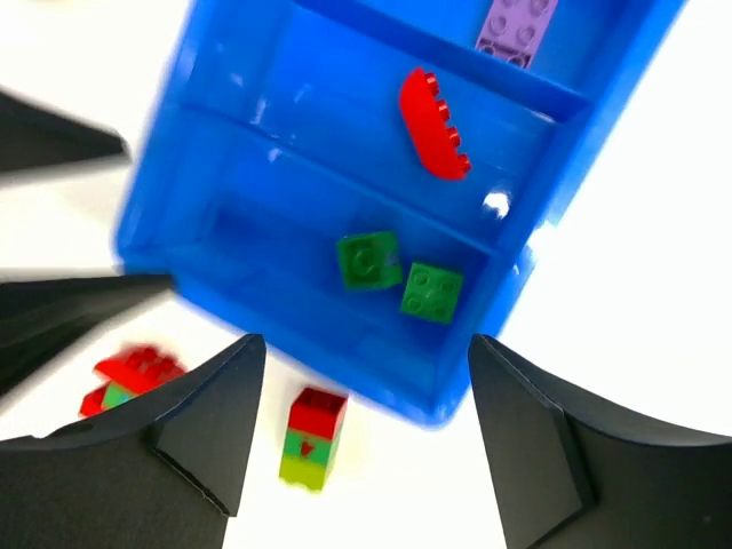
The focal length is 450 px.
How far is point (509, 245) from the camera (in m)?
0.23
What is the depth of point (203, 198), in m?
0.28
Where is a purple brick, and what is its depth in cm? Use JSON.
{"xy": [515, 28], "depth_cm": 24.3}
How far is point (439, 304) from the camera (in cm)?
27.1
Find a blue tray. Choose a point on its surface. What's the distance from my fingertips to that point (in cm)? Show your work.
Where the fingertips would meet: at (365, 345), depth: about 14.9 cm
Blue tray: at (280, 153), depth: about 29.7 cm
Forward = object depth - fingertip depth = 29.7 - 14.9 = 14.8 cm
Right of the fingertips: about -5.9 cm
Down from the fingertips: about -10.5 cm
Total distance = sqrt(forward^2 + right^2 + down^2) = sqrt(14.8^2 + (-5.9)^2 + (-10.5)^2) = 19.1 cm
